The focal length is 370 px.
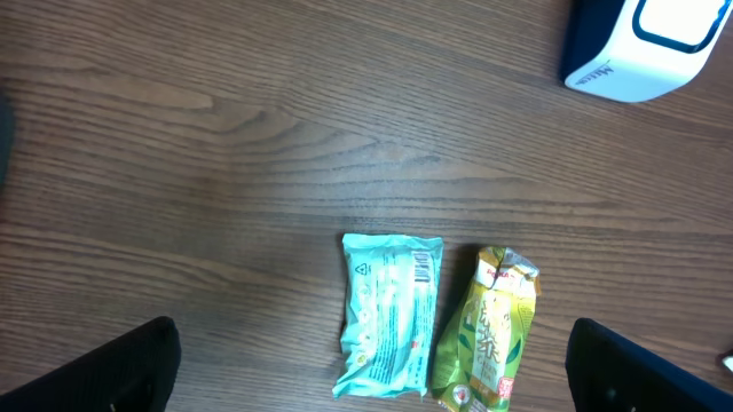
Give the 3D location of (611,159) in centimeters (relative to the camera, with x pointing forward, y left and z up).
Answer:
(35.0, -22.9, 4.5)

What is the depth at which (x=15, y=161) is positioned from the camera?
0.260 metres

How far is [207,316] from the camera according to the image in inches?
11.30

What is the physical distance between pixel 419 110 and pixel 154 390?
0.903 feet

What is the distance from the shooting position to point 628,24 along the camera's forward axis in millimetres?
273

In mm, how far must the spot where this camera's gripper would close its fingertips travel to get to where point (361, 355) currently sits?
205

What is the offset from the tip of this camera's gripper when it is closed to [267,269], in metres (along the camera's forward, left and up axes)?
(0.199, 0.079, -0.015)

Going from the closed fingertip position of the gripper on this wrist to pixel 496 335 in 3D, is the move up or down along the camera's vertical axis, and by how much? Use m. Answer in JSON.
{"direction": "down", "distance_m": 0.060}

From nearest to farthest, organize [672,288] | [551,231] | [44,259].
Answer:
[44,259], [551,231], [672,288]

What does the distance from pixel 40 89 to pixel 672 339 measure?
591 millimetres

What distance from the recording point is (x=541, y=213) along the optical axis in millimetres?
338

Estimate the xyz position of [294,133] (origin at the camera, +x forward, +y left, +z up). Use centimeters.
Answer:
(29.5, 5.9, 5.9)

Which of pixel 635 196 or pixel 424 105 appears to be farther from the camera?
pixel 635 196

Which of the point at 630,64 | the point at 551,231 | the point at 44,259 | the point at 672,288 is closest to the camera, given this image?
the point at 44,259

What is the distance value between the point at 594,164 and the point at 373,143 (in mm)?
212

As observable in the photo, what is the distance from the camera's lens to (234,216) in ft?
0.945

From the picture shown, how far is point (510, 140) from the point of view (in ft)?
1.081

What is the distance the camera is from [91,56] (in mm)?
266

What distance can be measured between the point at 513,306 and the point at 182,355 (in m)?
0.255

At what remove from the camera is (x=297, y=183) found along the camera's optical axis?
296 mm

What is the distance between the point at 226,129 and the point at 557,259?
0.309 metres

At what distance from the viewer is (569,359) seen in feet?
0.290

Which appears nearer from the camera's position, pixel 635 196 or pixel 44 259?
pixel 44 259

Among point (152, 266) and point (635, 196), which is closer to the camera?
point (152, 266)

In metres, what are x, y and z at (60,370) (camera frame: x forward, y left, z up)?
(0.067, 0.056, -0.030)

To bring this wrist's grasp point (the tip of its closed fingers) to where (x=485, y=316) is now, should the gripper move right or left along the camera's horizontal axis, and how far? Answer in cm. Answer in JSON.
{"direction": "right", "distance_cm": 8.6}

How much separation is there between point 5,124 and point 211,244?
158 millimetres
